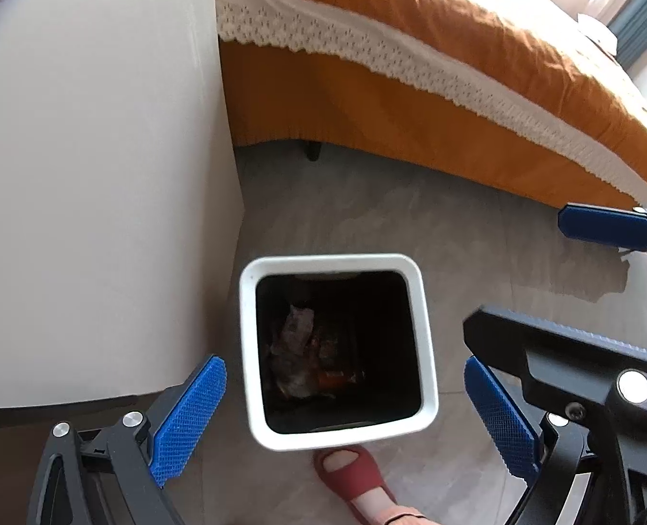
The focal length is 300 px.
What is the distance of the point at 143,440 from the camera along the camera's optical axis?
60 millimetres

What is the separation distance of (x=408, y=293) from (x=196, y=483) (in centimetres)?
57.0

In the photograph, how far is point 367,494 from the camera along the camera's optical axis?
1.394ft

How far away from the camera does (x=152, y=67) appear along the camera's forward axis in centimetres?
14.0

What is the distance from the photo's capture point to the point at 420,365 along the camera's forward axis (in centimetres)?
30.4

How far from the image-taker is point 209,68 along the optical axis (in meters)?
0.233

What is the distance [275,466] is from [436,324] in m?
0.465

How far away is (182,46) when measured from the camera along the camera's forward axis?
0.166m

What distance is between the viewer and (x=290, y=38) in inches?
12.28

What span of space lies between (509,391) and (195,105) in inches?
11.92

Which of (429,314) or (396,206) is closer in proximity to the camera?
(429,314)

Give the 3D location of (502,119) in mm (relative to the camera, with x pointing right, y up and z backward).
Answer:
(299, 250, -397)

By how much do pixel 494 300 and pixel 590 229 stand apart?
642 millimetres

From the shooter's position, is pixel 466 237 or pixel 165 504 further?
pixel 466 237

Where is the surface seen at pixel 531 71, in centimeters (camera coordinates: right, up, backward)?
(31.2, 30.4, -30.1)

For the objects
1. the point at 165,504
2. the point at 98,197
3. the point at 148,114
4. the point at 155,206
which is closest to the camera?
the point at 165,504

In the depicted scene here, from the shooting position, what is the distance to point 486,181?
0.594 m

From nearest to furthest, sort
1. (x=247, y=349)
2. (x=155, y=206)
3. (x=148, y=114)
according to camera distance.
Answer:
(x=148, y=114) → (x=155, y=206) → (x=247, y=349)

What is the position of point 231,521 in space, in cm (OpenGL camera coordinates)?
(-20.7, -54.0, -42.2)

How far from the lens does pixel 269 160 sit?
71.5 cm

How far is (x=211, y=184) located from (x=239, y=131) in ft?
0.852

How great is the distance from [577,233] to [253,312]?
0.288 m

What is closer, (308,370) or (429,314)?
(308,370)
